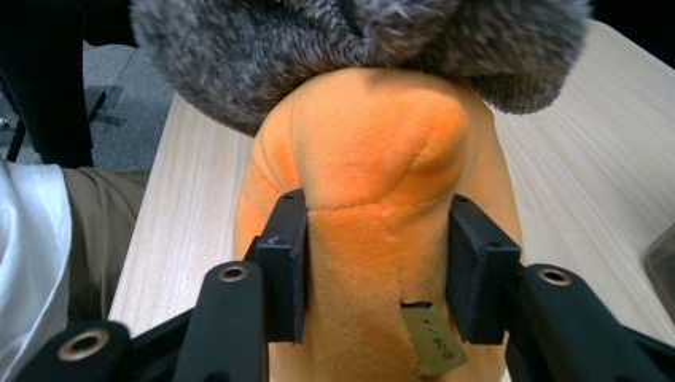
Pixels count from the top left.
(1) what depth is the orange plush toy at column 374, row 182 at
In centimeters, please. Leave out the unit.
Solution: 8.0
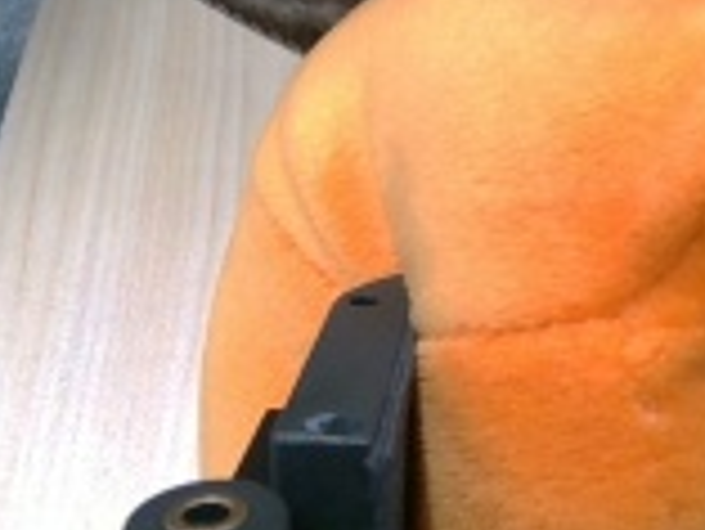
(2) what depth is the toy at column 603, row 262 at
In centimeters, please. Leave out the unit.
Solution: 7.8
